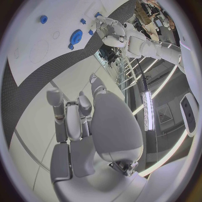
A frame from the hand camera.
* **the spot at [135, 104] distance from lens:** 2545 mm.
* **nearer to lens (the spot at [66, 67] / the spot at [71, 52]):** The spot at [71, 52].
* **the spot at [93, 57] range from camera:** 1317 mm.
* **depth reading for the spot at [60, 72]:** 301 mm.
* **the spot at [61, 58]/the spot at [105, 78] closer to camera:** The spot at [61, 58].
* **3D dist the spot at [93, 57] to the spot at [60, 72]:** 1271 mm.
